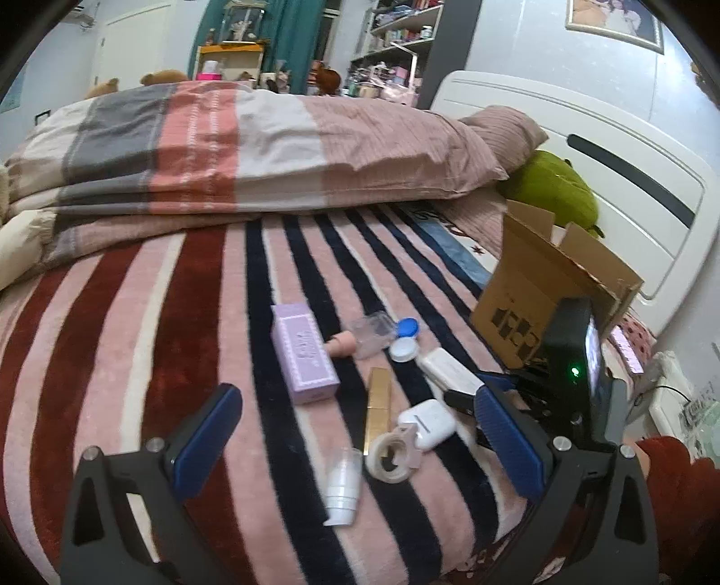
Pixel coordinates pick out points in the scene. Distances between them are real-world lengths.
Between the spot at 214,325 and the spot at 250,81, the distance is 258.7 centimetres.
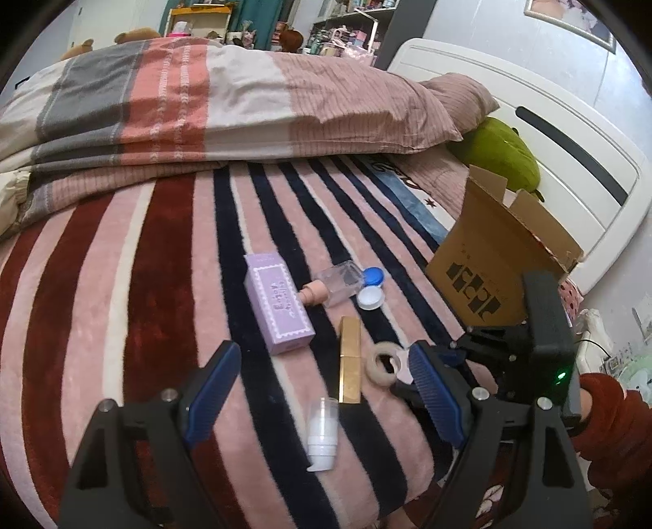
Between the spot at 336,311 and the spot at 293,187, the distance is 26.3 centimetres.
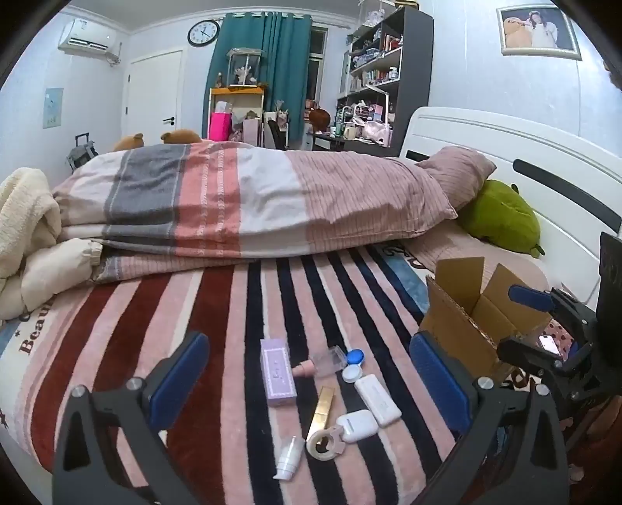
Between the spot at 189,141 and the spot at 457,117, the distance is 124.0 centimetres.
